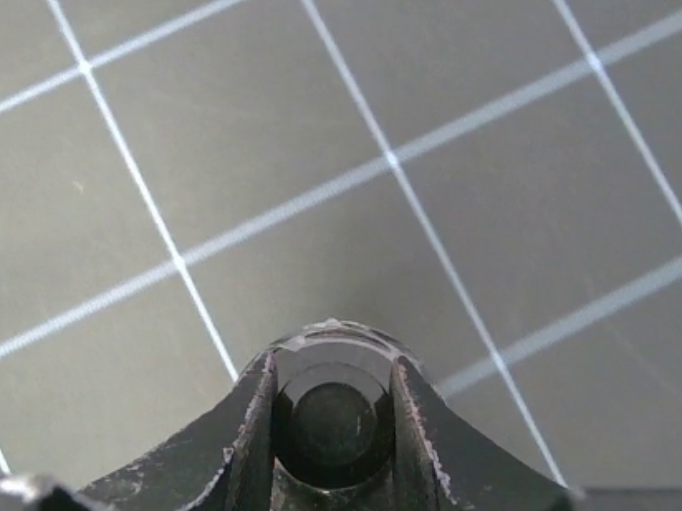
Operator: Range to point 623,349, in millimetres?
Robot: 289 millimetres
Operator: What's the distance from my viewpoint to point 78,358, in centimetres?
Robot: 28.8 centimetres
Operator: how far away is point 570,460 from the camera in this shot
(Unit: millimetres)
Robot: 282 millimetres
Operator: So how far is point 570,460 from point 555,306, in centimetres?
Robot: 6.9 centimetres
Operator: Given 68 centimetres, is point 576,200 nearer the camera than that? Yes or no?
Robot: Yes
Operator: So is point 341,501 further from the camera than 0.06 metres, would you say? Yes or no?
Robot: Yes
